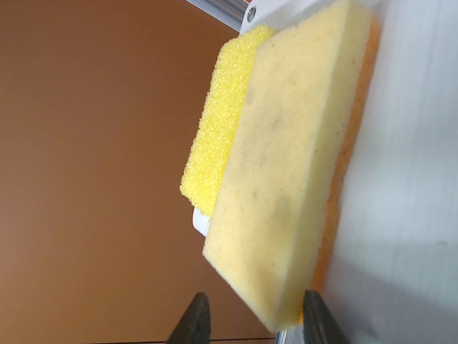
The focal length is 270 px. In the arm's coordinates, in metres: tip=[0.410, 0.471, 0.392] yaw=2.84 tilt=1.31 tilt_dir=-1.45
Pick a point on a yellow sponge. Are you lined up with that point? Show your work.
Yellow sponge: at (204, 171)
Spot straight below the gripper: (272, 306)
Error right in the picture ~ -0.067 m
Error up in the picture ~ 0.085 m
Picture right, in the arm's axes = (cos(yaw), sin(yaw)) = (cos(2.84), sin(2.84)) = (-0.955, 0.297)
Picture up, in the arm's axes = (-sin(yaw), cos(yaw)) = (-0.297, -0.955)
Move = error right * picture right + error up * picture up = -0.067 * (-0.955, 0.297) + 0.085 * (-0.297, -0.955) = (0.039, -0.101) m
New position = tip + move = (0.410, 0.471) + (0.039, -0.101) = (0.449, 0.370) m
Length of the move = sqrt(0.039**2 + (-0.101)**2) = 0.108 m
Lined up (within 0.02 m)? 0.108 >= 0.02, so no
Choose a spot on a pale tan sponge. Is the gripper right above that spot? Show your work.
Pale tan sponge: at (274, 220)
Spot straight below the gripper: (272, 306)
Error right in the picture ~ 0.005 m
Error up in the picture ~ 0.028 m
Picture right, in the arm's axes = (cos(yaw), sin(yaw)) = (cos(2.84), sin(2.84)) = (-0.955, 0.297)
Picture up, in the arm's axes = (-sin(yaw), cos(yaw)) = (-0.297, -0.955)
Move = error right * picture right + error up * picture up = 0.005 * (-0.955, 0.297) + 0.028 * (-0.297, -0.955) = (-0.013, -0.025) m
New position = tip + move = (0.410, 0.471) + (-0.013, -0.025) = (0.397, 0.446) m
Length of the move = sqrt((-0.013)**2 + (-0.025)**2) = 0.028 m
Lined up (within 0.02 m)? 0.028 >= 0.02, so no
